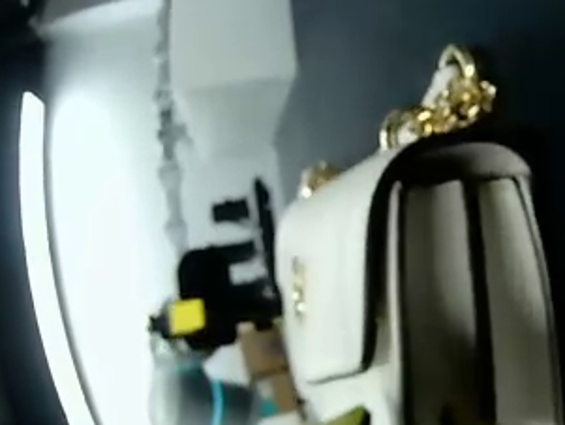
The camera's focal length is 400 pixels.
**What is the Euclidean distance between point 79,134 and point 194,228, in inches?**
Approx. 53.8in

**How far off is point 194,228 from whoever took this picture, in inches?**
Approx. 85.3in

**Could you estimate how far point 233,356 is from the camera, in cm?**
Approx. 254.3cm

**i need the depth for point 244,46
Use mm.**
Approx. 439mm

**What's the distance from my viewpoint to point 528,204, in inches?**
Approx. 3.8in

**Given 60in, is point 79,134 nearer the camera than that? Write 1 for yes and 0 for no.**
0

